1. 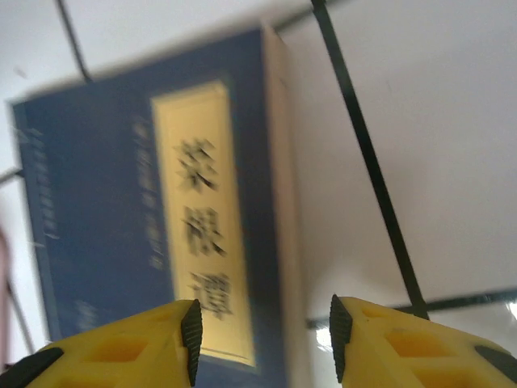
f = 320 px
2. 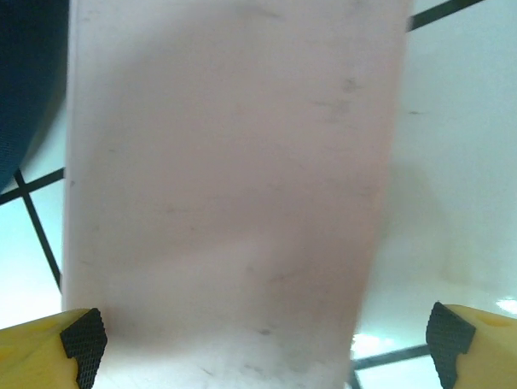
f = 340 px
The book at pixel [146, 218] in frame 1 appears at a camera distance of 0.12 m.
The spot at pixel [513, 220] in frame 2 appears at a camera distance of 0.10 m.
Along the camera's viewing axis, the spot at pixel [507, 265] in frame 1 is 0.09 m out.
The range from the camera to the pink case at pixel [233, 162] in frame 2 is 0.09 m.
